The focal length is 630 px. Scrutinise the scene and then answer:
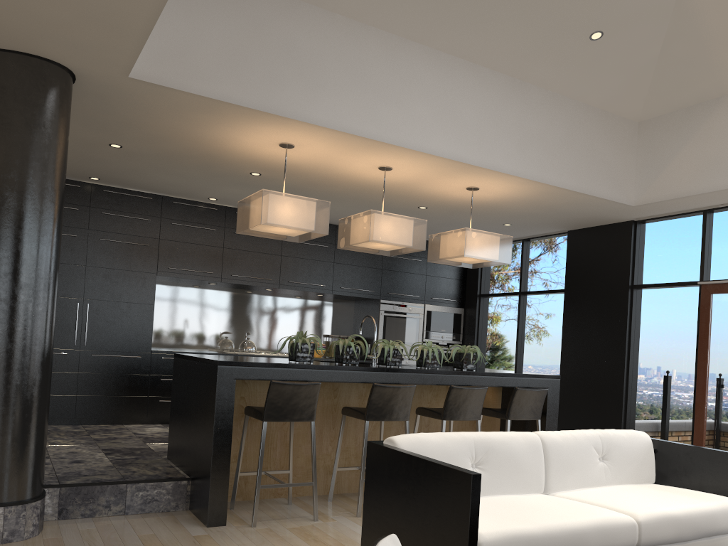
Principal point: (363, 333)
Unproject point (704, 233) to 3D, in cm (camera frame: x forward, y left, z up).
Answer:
(603, -327, 96)

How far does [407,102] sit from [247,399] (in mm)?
2550

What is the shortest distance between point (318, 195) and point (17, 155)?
11.0 ft

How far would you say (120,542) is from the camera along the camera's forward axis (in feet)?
11.9

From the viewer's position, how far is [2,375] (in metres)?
3.48

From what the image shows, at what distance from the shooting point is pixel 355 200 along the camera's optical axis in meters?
6.55

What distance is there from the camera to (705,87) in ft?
17.5

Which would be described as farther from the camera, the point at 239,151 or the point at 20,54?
the point at 239,151

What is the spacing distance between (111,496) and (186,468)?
1.82ft

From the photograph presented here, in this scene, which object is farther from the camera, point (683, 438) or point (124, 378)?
point (124, 378)

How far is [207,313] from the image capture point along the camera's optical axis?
308 inches

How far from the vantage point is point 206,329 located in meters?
7.82

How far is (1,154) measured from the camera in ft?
11.4

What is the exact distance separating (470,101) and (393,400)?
249 cm

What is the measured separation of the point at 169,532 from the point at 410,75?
12.0 feet

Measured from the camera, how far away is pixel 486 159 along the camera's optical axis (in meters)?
5.15

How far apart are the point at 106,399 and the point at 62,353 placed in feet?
2.10

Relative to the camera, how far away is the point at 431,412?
503 cm

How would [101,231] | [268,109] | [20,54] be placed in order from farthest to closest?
[101,231] > [268,109] > [20,54]

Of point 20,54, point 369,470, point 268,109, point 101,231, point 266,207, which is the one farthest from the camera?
point 101,231

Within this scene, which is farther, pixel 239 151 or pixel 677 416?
pixel 677 416

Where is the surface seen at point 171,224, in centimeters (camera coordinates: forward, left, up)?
(691, 212, 120)

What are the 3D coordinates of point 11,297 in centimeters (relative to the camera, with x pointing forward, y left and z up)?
(349, 196, 20)
